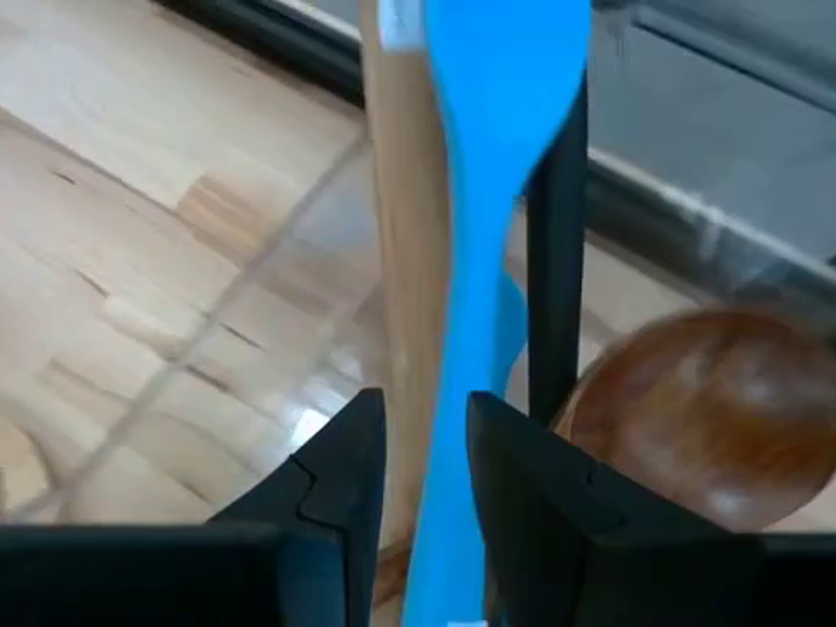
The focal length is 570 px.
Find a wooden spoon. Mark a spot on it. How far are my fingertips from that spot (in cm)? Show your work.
Where the fingertips would meet: at (429, 412), depth ~ 10.9 cm
Wooden spoon: at (721, 410), depth ~ 14.6 cm
Forward = object depth - fingertip depth = 14.6 - 10.9 = 3.7 cm
Right of the fingertips ~ 7.9 cm
Down from the fingertips ~ 0.6 cm
Distance = sqrt(forward**2 + right**2 + down**2) = sqrt(3.7**2 + 7.9**2 + 0.6**2) = 8.7 cm
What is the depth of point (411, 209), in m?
0.156
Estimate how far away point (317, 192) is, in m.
0.254
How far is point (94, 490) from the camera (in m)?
0.198
